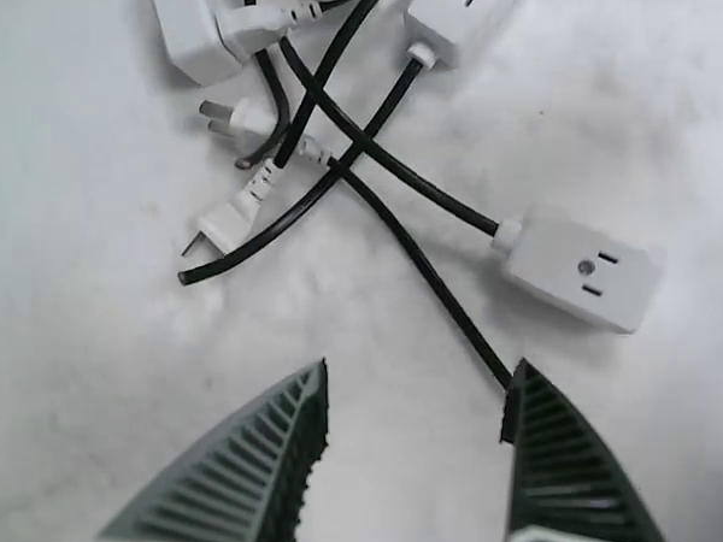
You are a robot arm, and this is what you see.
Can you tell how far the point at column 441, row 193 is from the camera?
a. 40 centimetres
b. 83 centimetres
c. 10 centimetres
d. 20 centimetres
d
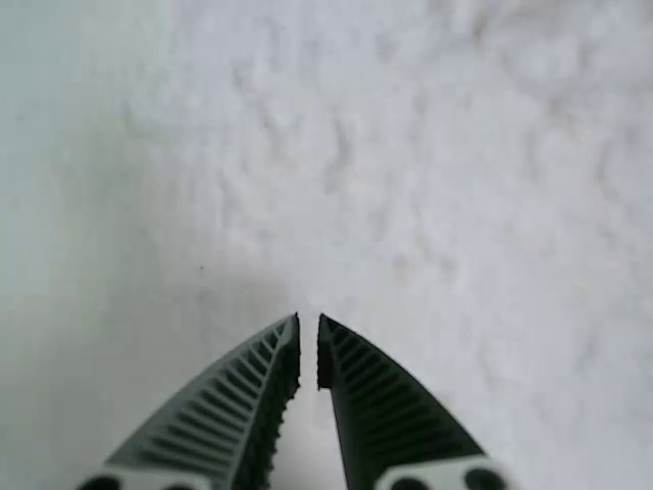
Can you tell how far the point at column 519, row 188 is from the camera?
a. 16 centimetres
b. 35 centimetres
a
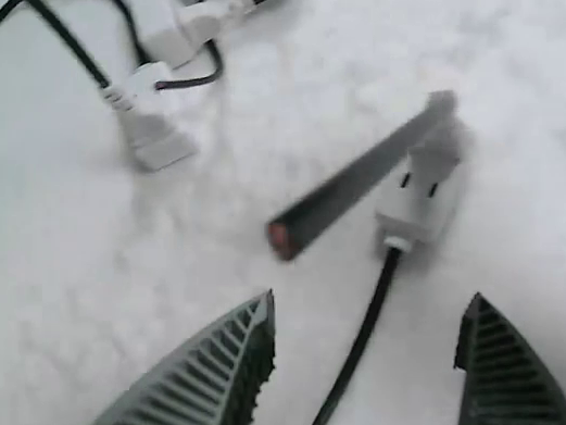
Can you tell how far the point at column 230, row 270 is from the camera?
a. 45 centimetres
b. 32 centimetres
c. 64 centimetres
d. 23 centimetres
d
